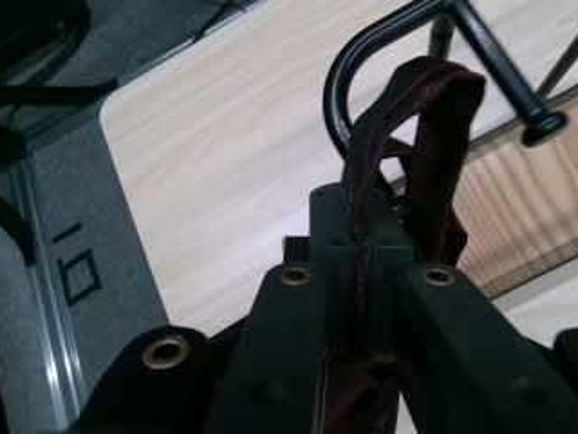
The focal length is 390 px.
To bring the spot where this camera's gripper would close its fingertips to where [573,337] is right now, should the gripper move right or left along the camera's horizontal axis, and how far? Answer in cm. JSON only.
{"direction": "right", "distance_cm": 2.7}

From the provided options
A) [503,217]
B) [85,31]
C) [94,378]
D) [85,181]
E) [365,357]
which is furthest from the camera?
[85,31]

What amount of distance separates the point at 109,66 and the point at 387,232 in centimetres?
131.7

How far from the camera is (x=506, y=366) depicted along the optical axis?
5.3 centimetres

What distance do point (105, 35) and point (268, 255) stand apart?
1.219m

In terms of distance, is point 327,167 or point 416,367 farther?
point 327,167

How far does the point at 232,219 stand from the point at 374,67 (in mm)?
172

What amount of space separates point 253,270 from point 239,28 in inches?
8.90

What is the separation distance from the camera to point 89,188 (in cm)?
112.2

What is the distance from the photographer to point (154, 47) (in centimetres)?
116.6

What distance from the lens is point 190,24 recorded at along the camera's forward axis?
1153 millimetres

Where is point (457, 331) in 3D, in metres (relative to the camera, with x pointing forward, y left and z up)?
(0.060, -0.027, -0.018)

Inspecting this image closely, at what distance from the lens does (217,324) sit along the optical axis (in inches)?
12.00

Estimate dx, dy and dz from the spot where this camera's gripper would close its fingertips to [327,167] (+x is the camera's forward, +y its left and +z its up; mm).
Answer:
(199, -13, 46)

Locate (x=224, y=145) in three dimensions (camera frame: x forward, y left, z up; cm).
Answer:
(34.1, 5.4, 6.1)

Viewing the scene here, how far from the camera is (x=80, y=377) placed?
1.000 meters

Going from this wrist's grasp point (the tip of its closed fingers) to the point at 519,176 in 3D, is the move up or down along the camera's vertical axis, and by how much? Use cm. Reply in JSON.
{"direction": "up", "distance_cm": 3.5}

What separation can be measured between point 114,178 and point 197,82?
83.9 cm

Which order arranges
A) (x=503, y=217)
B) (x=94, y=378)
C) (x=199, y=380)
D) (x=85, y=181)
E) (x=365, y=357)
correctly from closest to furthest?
(x=199, y=380) < (x=365, y=357) < (x=503, y=217) < (x=94, y=378) < (x=85, y=181)

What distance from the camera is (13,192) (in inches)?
46.44

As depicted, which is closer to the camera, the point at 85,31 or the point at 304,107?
the point at 304,107

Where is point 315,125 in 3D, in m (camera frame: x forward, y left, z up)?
(0.322, -0.022, 0.075)

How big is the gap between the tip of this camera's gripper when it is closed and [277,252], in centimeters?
19.7

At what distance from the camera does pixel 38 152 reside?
3.947 feet

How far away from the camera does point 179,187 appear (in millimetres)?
343

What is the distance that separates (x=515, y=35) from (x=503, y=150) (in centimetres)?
10.5
